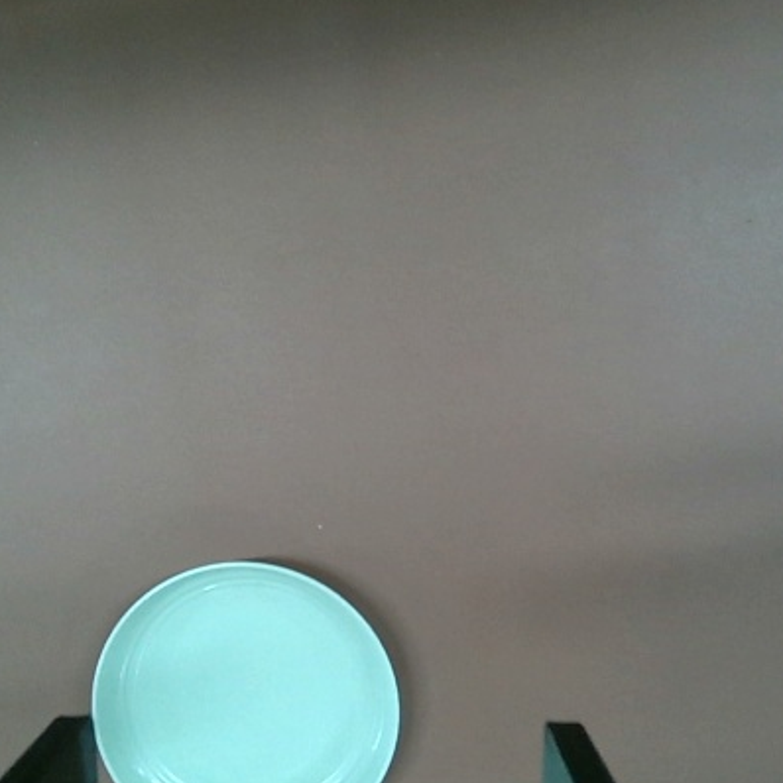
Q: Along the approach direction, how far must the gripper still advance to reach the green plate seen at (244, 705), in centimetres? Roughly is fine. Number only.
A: 33
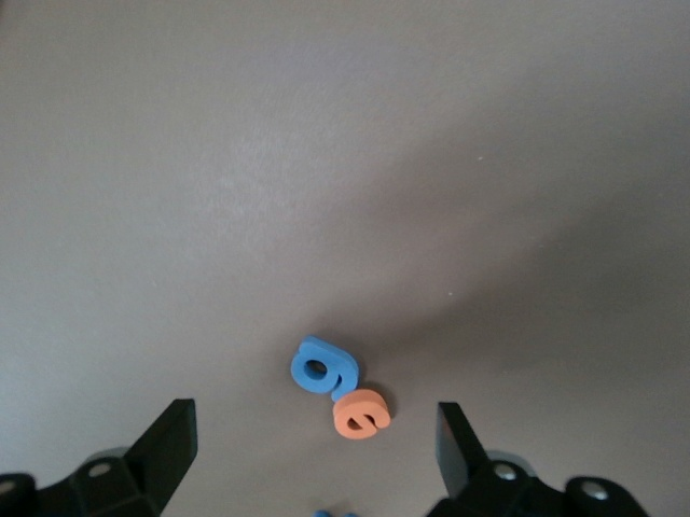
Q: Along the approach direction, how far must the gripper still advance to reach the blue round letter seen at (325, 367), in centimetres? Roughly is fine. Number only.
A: 4
